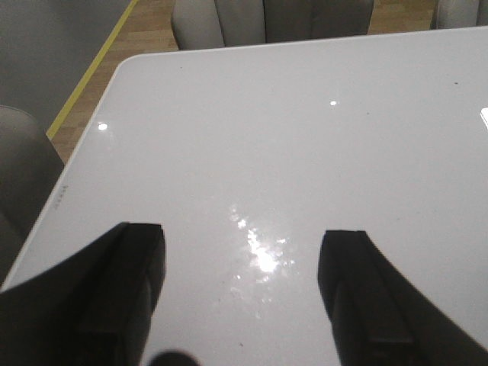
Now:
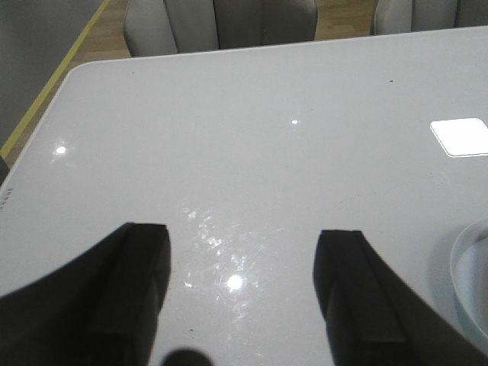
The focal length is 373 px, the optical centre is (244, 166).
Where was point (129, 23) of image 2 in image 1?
[177, 13]
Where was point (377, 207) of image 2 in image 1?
[438, 230]
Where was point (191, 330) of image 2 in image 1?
[241, 350]
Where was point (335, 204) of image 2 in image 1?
[392, 224]
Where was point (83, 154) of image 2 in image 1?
[133, 153]
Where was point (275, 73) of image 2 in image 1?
[327, 72]
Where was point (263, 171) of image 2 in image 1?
[314, 182]
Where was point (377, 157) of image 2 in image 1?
[439, 173]
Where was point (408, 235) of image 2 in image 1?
[471, 265]
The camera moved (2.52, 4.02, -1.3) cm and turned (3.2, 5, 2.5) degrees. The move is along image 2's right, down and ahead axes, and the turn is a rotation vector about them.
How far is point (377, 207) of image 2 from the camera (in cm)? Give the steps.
Match in image 1: (438, 230)
Lens distortion: small
Corrected for the turn = (438, 230) rotated by (-3.2, -5, -2.5) degrees = (403, 241)
Disparity in y = 241 − 207 = 34 px
Pixels from centre = 241 − 166 = 75 px
Depth = (focal length × move down − pixels from centre × move ahead) / disparity = (373 × 4.02 − 75 × (-1.3)) / 34 = (1499.46 − (-97.5)) / 34 = 1596.96 / 34 = 47.0 cm
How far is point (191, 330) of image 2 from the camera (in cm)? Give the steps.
Match in image 1: (241, 350)
Lens distortion: small
Corrected for the turn = (241, 350) rotated by (-3.2, -5, -2.5) degrees = (217, 378)
Disparity in y = 378 − 330 = 48 px
Pixels from centre = 378 − 166 = 212 px
Depth = (focal length × move down − pixels from centre × move ahead) / disparity = (373 × 4.02 − 212 × (-1.3)) / 48 = (1499.46 − (-275.6)) / 48 = 1775.06 / 48 = 37.0 cm
